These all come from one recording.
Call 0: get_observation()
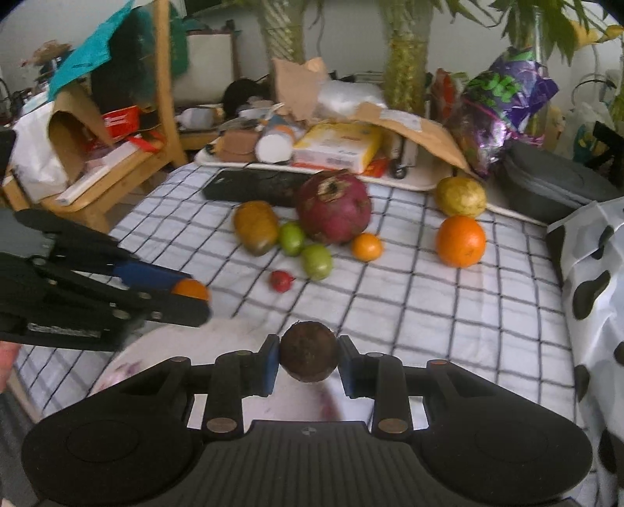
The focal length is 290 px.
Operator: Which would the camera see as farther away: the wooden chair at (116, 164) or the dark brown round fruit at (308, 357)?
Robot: The wooden chair is further.
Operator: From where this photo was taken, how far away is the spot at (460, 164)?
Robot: That's 0.329 meters.
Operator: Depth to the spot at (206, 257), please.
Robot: Close to 0.313 meters.
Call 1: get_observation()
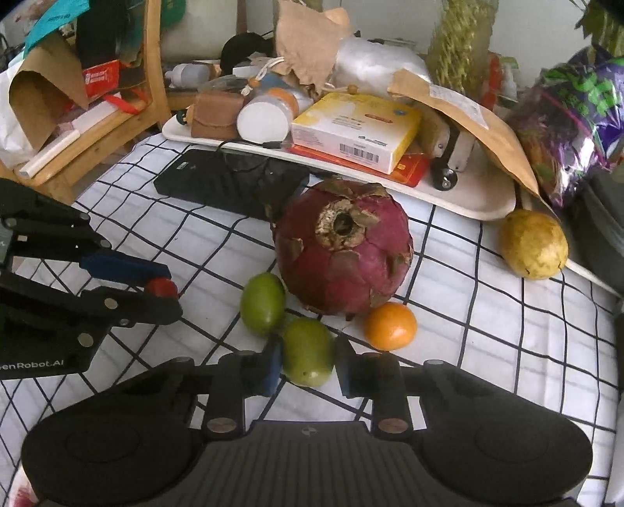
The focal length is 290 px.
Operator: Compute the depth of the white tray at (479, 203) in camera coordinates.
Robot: 0.234 meters or so.
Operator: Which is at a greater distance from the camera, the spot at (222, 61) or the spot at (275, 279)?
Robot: The spot at (222, 61), by depth.
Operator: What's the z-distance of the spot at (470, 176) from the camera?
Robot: It's about 0.257 meters away.
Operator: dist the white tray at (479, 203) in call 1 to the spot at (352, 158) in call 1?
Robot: About 0.129 meters apart.
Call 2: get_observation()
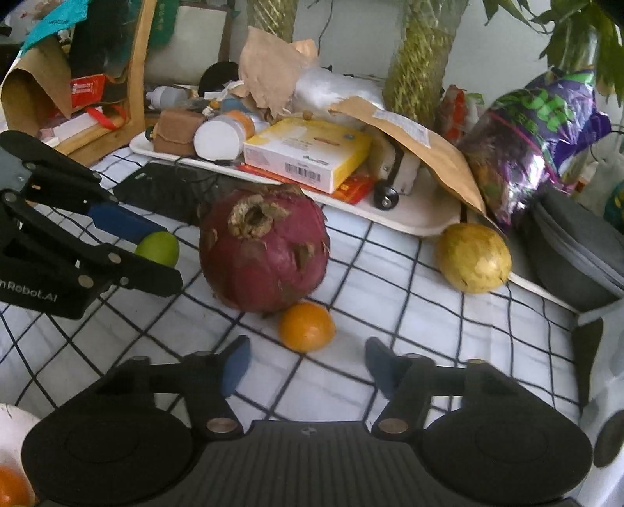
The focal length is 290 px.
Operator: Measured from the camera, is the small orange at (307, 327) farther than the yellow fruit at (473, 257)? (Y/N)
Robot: N.
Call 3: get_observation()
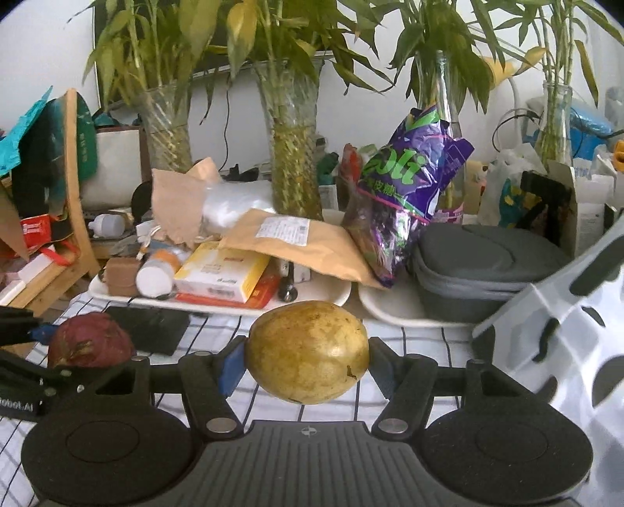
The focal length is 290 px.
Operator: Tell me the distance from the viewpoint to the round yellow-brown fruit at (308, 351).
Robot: Somewhere near 0.112 meters.
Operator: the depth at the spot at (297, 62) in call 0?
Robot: Somewhere near 0.453 meters.
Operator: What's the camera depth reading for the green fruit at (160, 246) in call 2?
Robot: 0.159 meters or so.
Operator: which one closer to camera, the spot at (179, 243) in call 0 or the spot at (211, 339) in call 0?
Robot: It looks like the spot at (211, 339) in call 0 is nearer.
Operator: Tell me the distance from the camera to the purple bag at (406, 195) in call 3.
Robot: 0.314 meters, roughly.
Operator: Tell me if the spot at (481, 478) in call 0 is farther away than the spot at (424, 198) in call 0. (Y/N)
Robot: N.
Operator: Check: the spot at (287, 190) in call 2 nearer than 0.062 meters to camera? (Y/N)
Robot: N.
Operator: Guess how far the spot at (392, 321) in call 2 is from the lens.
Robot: The camera is 0.187 meters from the spot at (392, 321) in call 2.
